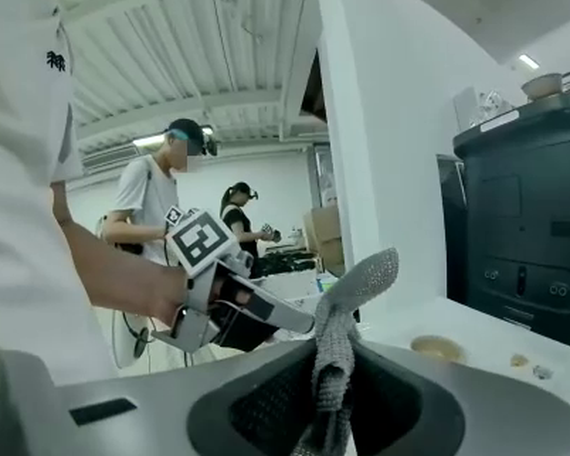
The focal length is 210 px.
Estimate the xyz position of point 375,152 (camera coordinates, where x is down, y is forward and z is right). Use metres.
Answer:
(-0.209, 0.527, 0.235)

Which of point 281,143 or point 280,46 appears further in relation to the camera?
point 281,143

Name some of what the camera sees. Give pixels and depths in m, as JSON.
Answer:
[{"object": "cloth", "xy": [331, 361], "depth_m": 0.081}]

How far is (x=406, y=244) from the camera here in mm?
532

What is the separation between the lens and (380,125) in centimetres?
52.7

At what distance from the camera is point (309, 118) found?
295.8cm

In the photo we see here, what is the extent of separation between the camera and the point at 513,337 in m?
0.25

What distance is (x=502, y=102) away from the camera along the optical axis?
0.42 meters

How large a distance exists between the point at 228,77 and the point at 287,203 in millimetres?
1970

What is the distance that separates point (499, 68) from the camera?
151.7 cm

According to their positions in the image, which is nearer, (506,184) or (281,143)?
(506,184)

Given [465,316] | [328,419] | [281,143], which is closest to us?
[328,419]

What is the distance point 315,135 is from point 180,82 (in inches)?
84.12

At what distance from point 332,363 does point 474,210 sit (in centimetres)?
78.4

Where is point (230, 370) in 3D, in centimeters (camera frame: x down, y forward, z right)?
(5.3, 7.3, -2.3)

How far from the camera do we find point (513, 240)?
39.5 centimetres

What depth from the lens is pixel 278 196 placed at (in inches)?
138.84

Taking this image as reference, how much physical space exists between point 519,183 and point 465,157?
23.5 cm
